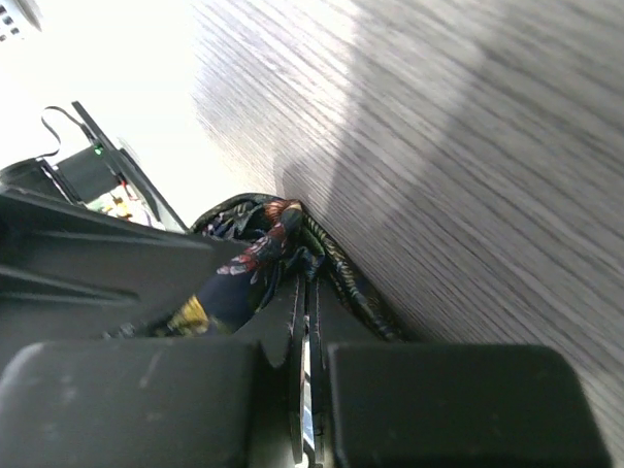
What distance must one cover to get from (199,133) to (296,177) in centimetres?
7.5

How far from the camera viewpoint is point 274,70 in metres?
0.094

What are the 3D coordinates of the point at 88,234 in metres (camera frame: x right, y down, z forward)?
(-0.069, 0.000, 0.125)

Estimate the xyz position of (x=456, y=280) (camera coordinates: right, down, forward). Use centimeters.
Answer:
(3.1, 1.0, 8.6)

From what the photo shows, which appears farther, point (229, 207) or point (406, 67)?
point (229, 207)

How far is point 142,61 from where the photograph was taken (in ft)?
0.588

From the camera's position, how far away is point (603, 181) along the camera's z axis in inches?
1.90

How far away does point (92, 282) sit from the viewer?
11.4cm

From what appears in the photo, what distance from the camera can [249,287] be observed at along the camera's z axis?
11.8 centimetres

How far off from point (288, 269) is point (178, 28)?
8.3 cm

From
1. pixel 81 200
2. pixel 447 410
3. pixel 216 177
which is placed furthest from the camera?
pixel 81 200

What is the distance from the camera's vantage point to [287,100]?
0.098m

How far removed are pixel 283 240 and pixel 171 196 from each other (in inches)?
10.46

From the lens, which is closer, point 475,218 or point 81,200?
point 475,218

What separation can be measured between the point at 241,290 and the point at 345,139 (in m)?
0.054

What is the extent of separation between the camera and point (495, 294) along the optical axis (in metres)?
0.078

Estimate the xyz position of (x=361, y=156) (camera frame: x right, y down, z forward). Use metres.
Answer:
(0.011, -0.017, 0.087)

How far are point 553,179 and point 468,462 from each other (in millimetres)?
40

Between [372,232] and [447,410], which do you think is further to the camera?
[372,232]

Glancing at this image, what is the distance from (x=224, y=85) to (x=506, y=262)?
3.74 inches

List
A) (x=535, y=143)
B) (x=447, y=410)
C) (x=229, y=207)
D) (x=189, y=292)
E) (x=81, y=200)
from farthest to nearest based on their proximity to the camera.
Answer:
(x=81, y=200), (x=229, y=207), (x=189, y=292), (x=535, y=143), (x=447, y=410)

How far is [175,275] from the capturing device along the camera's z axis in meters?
0.118

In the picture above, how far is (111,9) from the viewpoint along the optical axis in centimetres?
17.1
